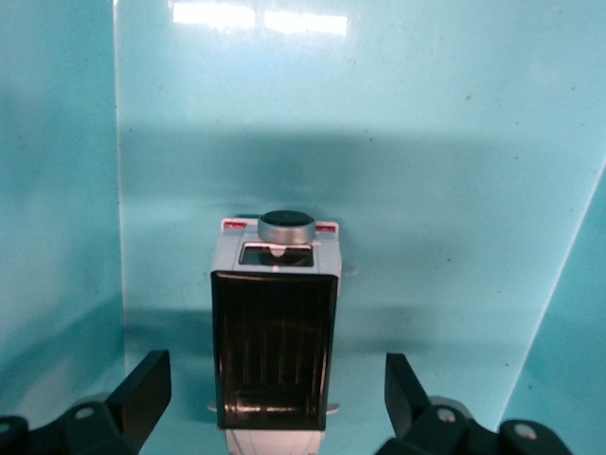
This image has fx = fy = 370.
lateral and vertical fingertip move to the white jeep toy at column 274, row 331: left by 0.001m / up by 0.027m
